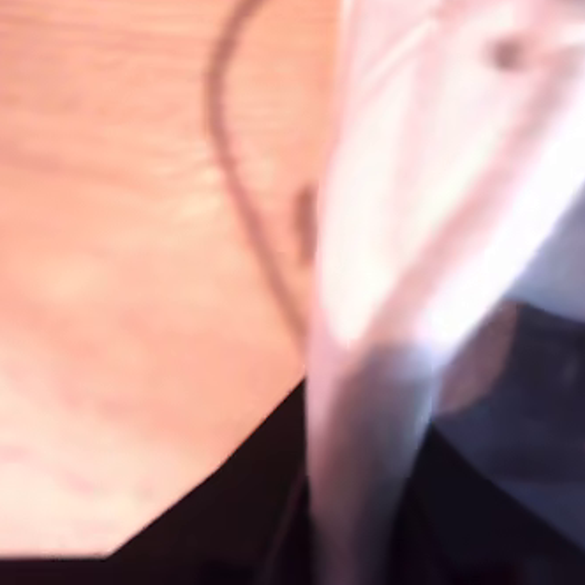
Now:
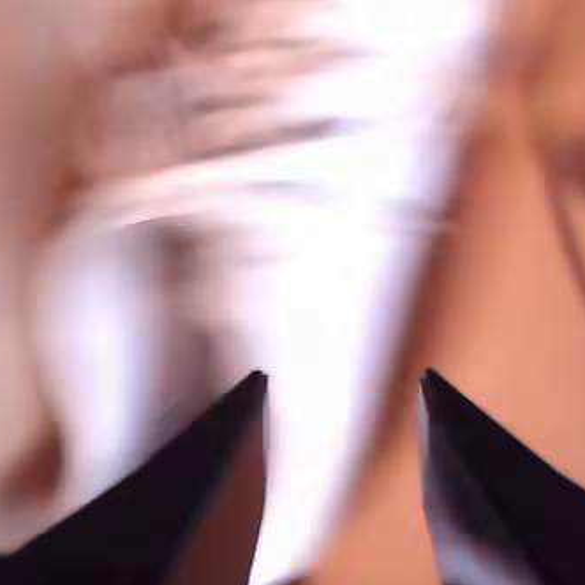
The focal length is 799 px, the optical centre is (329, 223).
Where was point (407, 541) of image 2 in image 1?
out of view
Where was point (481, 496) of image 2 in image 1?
on the gripper
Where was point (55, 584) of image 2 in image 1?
on the gripper
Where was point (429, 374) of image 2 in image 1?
on the gripper
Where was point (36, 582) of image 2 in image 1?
on the gripper
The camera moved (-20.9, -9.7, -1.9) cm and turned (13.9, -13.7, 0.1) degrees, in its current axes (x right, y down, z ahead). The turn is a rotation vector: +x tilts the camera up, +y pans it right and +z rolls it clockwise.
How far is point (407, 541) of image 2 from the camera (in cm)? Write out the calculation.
Same point in image 1: out of view, so can't triangulate
Depth ≈ 27.8 cm
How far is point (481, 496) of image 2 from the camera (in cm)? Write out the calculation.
Same point in image 1: it moves with the camera, so can't triangulate
Depth ≈ 9.3 cm
